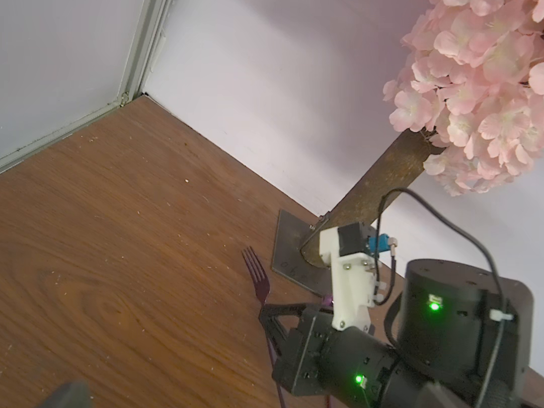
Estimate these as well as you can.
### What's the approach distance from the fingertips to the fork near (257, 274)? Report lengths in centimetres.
33.5

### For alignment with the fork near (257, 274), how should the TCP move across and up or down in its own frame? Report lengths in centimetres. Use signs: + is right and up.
[1.1, -23.0]

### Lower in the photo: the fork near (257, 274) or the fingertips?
the fingertips

